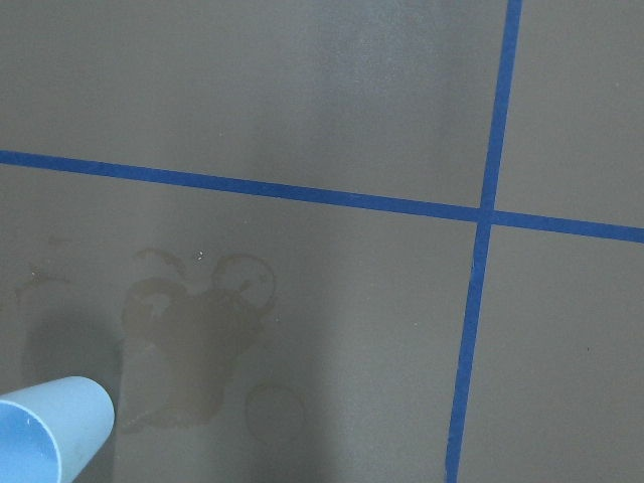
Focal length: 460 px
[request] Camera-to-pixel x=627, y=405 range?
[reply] That's 32.5 cm.
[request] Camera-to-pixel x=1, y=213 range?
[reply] That's 34.7 cm.
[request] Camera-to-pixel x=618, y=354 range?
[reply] That's 32.5 cm.
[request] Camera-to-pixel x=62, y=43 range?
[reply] That's 34.2 cm.
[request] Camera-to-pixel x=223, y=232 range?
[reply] That's 33.8 cm.
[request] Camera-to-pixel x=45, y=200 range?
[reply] That's 34.5 cm.
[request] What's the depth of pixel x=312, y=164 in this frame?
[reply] Maybe 33.4 cm.
